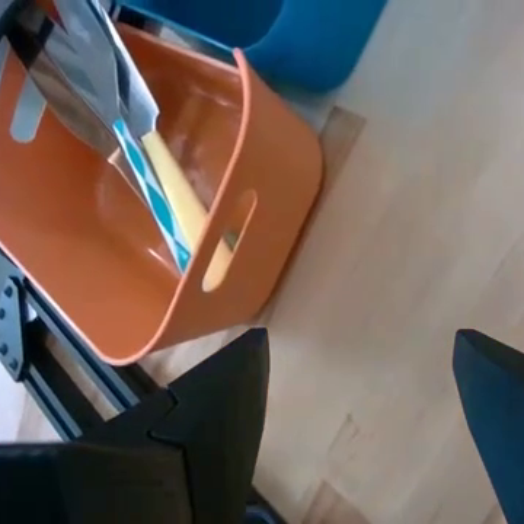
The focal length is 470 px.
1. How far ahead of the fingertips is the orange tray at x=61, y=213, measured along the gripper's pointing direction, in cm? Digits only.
21.6
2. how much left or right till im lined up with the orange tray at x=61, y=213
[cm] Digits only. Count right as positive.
-18.7
